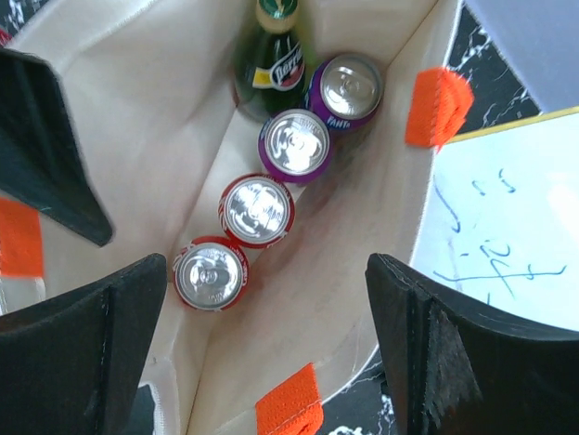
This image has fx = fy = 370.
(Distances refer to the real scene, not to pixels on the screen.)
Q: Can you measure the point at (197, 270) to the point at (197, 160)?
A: 123 mm
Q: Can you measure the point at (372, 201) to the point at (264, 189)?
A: 91 mm
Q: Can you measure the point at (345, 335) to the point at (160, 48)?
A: 199 mm
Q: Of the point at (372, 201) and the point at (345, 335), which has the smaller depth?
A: the point at (345, 335)
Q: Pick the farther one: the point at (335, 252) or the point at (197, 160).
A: the point at (197, 160)
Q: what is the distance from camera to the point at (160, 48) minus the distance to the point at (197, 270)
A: -78 mm
